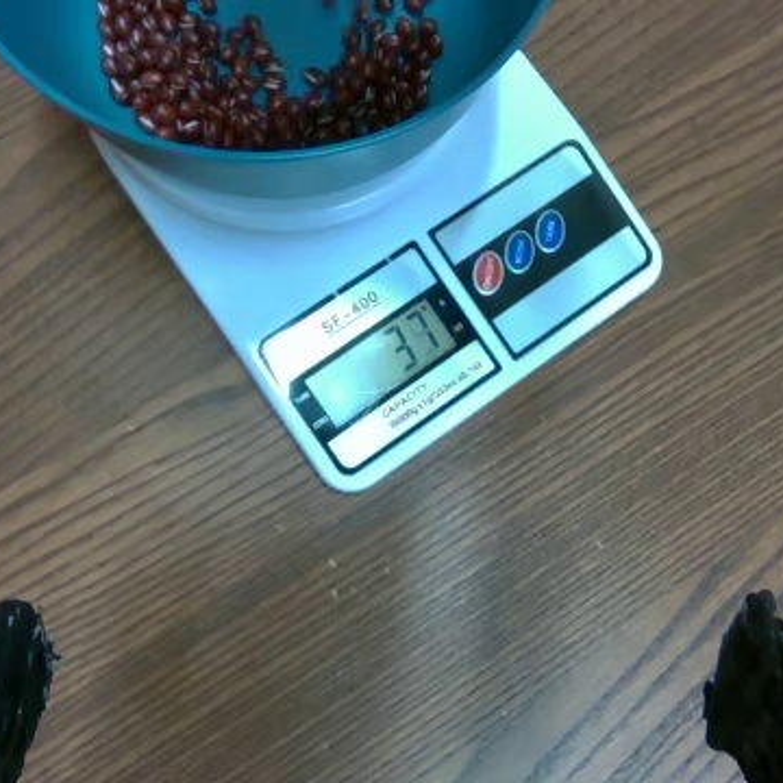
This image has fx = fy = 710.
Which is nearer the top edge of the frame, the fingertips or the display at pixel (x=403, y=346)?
The display at pixel (x=403, y=346).
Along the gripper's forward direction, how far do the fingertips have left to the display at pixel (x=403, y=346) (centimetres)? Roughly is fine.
Around 16 centimetres.
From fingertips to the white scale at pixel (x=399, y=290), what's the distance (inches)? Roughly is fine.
Around 7 inches.
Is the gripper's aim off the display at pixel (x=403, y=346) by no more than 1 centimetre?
No.
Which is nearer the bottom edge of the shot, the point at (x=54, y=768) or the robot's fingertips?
The point at (x=54, y=768).
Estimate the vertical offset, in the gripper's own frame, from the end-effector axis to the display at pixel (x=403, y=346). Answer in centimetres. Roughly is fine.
Down 2 centimetres.
